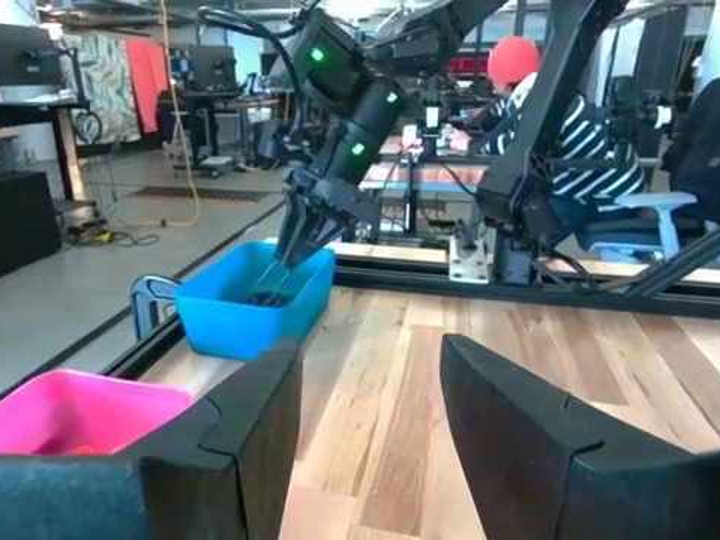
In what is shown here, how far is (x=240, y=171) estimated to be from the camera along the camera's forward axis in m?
5.809

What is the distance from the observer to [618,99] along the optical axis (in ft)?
4.756

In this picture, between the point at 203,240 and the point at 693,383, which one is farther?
the point at 203,240

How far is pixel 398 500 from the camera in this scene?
1.068ft

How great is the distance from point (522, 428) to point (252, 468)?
3.9cm

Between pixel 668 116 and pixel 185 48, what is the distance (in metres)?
5.012

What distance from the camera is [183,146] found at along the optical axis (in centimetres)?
547.2

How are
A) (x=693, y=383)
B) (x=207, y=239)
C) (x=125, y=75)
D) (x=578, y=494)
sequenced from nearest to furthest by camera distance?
(x=578, y=494) → (x=693, y=383) → (x=207, y=239) → (x=125, y=75)

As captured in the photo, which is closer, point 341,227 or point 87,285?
point 341,227

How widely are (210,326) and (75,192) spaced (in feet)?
14.333

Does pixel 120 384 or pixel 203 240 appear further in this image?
pixel 203 240

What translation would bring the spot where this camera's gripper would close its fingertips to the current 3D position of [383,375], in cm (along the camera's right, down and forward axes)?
(1.7, 8.1, 35.5)

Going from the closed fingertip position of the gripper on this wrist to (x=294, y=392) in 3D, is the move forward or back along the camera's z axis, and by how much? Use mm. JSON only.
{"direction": "back", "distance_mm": 22}

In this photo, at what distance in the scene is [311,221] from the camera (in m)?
0.475

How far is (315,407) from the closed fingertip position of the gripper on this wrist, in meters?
0.326

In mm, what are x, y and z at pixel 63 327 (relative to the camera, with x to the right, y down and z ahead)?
(-1470, 286, 2312)

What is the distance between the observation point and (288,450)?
0.086 m

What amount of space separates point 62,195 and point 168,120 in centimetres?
190.7

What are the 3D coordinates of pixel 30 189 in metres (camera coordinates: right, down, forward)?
(-2.156, -0.526, 3.041)

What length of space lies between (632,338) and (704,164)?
1.415 m

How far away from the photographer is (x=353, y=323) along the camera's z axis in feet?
1.850

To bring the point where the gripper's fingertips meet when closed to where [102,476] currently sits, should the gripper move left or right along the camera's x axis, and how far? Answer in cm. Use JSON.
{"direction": "left", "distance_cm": 2.2}

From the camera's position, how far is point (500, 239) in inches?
24.81

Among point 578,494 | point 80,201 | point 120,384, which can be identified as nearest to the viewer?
point 578,494

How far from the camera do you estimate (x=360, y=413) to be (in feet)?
1.353

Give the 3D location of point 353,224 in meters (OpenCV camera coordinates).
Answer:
(-0.007, -0.043, 0.460)

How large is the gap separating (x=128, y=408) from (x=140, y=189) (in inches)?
200.12
